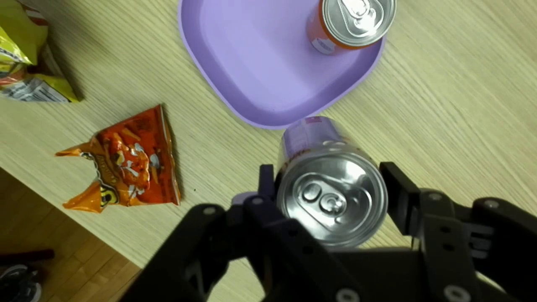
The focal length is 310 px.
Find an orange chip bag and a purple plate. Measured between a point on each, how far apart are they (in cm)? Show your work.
Orange chip bag: at (138, 164), depth: about 33.1 cm
Purple plate: at (260, 58), depth: about 33.8 cm
Difference across the image: about 17.5 cm
Depth difference = 33.8 - 33.1 = 0.7 cm
Total distance = sqrt(difference across the image^2 + depth difference^2) = sqrt(17.5^2 + 0.7^2) = 17.5 cm
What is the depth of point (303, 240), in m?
0.09
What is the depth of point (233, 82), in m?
0.34
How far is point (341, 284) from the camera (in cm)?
7.4
